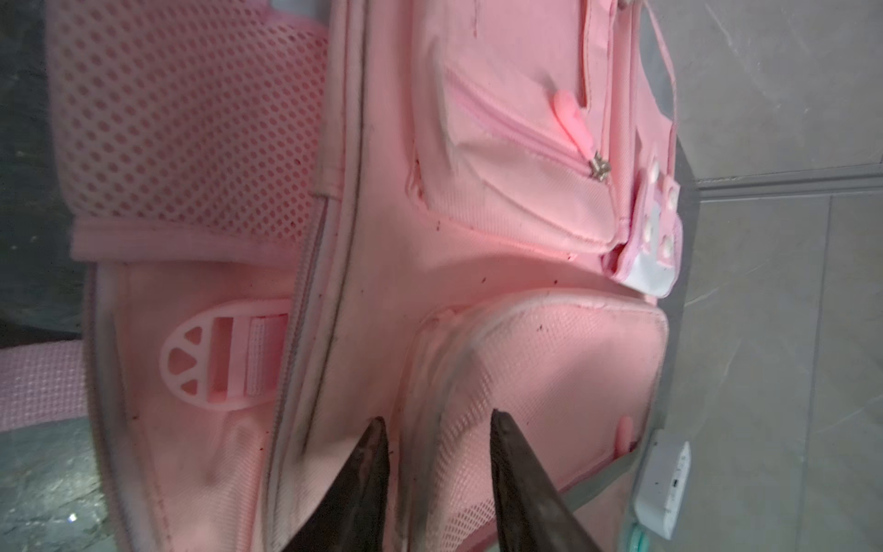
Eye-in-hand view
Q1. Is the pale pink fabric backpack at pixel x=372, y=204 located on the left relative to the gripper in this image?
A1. Yes

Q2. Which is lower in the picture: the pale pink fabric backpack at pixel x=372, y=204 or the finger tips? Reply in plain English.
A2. The finger tips are lower in the picture.

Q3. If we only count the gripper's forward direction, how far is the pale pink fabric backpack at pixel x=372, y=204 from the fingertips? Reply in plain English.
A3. Approx. 21 mm.

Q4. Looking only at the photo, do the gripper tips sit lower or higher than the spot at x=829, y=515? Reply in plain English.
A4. The gripper tips are higher in the photo.

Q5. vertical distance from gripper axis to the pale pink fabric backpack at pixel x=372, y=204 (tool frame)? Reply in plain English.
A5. Just 64 mm up.

